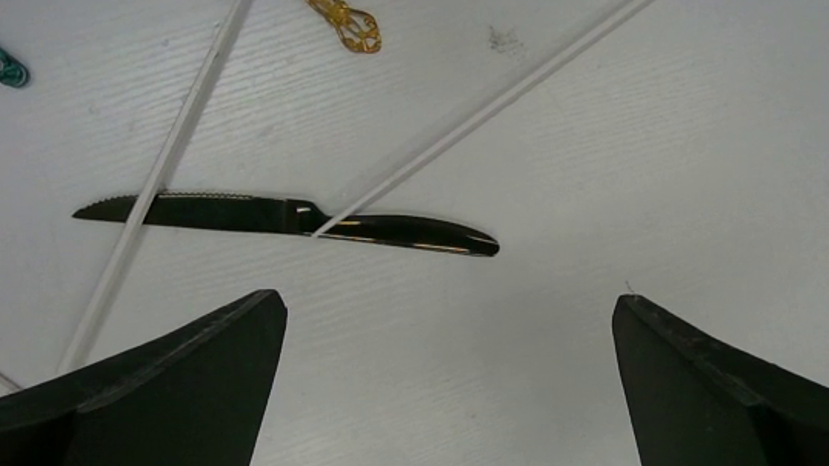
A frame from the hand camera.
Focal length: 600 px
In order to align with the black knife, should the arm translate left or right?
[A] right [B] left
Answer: B
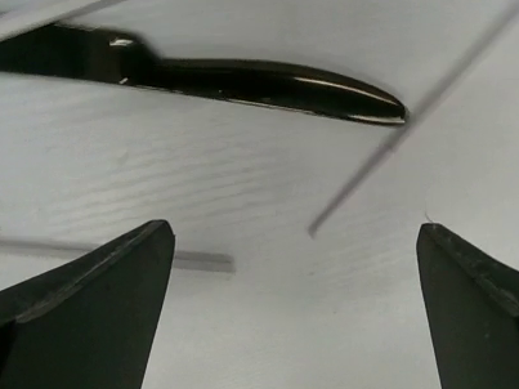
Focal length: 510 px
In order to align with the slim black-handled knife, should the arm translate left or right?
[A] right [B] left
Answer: B
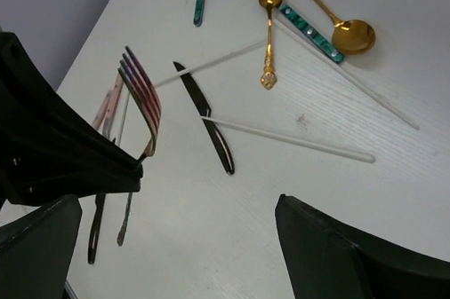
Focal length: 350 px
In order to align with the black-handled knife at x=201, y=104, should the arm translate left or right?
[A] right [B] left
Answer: A
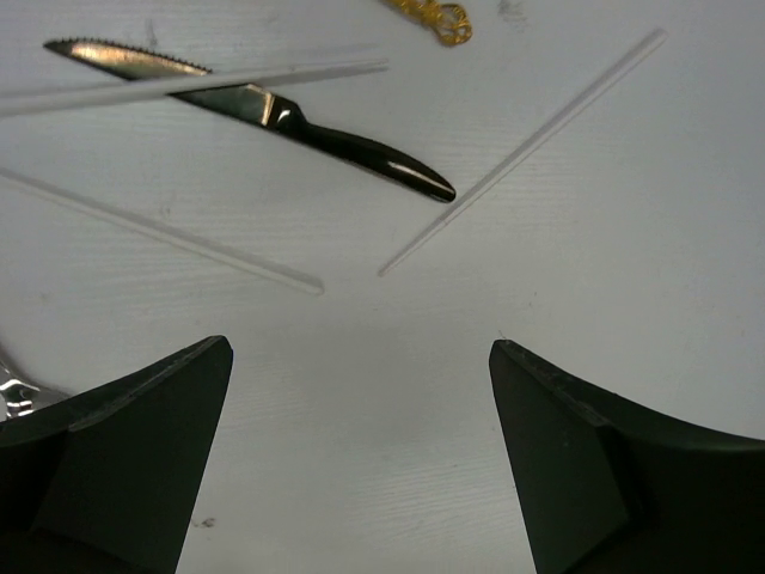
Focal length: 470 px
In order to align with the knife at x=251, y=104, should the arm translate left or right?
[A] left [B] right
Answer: A
